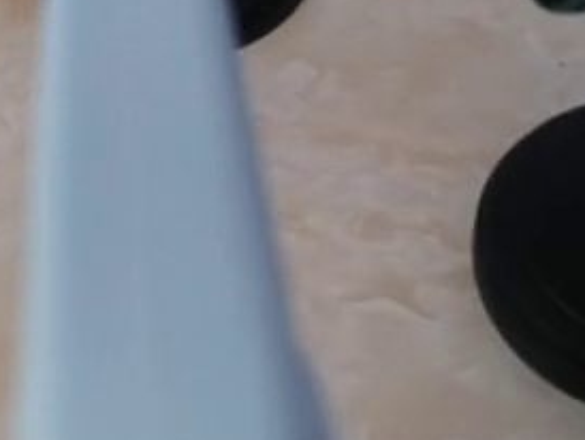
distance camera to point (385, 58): 0.400 meters
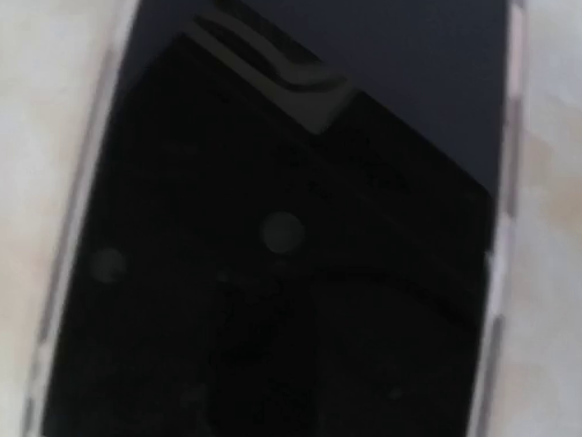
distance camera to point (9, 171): 0.105 meters
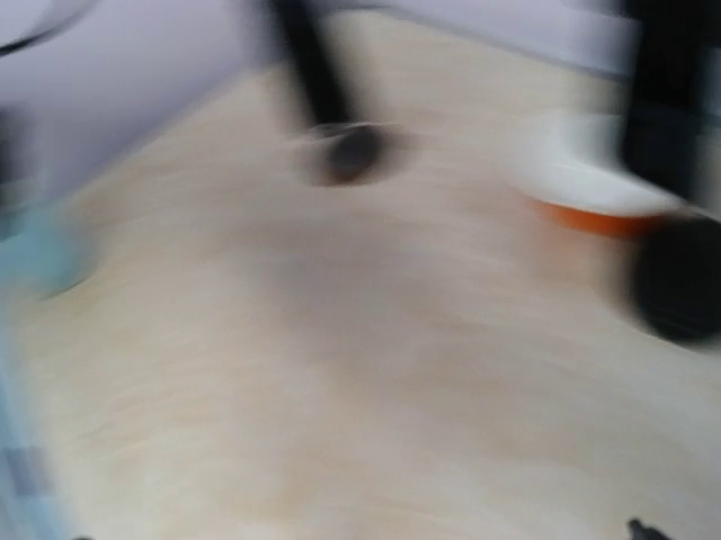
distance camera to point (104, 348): 0.506 meters
